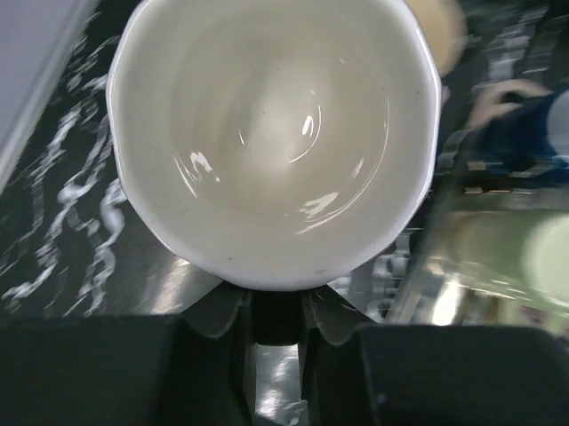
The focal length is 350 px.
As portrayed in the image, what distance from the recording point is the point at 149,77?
7.9 centimetres

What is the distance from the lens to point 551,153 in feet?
0.910

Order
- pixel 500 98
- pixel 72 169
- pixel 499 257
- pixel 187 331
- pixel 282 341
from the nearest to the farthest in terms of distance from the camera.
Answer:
pixel 187 331
pixel 282 341
pixel 499 257
pixel 72 169
pixel 500 98

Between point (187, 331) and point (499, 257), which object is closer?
point (187, 331)

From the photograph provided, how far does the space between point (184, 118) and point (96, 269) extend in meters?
0.293

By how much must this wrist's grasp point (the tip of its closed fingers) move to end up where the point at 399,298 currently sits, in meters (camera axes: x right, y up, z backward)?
(0.115, -0.063, -0.195)

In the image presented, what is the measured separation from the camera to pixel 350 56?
86mm

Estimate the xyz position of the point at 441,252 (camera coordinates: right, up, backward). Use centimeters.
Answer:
(15.8, -3.7, -35.0)

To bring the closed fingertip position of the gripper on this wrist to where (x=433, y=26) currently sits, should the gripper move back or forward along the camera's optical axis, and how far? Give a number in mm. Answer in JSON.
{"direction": "forward", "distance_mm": 119}

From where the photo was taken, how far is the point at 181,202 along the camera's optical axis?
0.087 m

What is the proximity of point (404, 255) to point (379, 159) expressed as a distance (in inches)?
10.93

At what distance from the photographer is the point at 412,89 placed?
0.271 feet

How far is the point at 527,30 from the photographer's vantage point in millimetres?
366

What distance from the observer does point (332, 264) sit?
0.091m

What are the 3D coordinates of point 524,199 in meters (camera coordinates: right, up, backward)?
(0.250, 0.018, -0.360)

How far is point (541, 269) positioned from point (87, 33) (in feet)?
1.481

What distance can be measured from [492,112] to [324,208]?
347mm

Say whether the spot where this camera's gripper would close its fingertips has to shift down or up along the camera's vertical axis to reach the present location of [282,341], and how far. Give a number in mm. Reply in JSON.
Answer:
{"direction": "down", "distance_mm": 21}

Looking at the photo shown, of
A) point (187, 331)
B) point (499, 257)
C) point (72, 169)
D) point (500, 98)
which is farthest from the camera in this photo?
point (500, 98)

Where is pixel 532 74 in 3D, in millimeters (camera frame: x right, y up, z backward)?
(262, 152, -365)

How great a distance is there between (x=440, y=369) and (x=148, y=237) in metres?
0.333

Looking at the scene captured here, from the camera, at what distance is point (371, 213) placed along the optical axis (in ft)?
0.304

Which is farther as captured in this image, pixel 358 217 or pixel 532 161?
pixel 532 161

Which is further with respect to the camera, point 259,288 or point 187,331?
point 259,288

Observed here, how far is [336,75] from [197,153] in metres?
0.042

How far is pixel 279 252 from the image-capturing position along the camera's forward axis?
0.091 m

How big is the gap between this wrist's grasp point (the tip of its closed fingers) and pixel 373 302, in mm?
225
